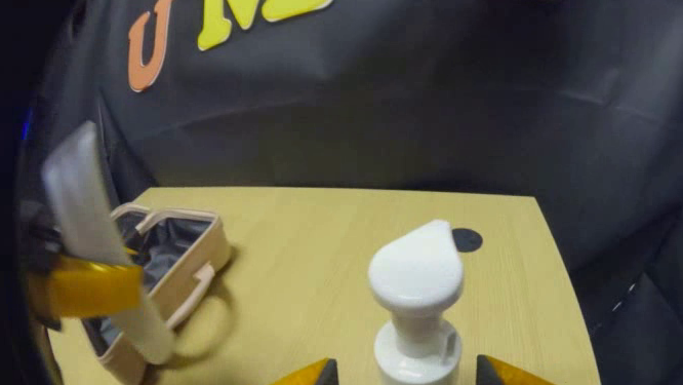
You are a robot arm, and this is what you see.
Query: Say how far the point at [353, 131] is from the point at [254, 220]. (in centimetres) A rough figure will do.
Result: 26
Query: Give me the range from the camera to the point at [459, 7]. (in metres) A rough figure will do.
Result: 0.46
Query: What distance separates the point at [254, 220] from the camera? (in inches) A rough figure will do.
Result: 24
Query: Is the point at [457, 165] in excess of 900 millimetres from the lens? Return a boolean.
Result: False
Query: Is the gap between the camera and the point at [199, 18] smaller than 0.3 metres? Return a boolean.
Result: False
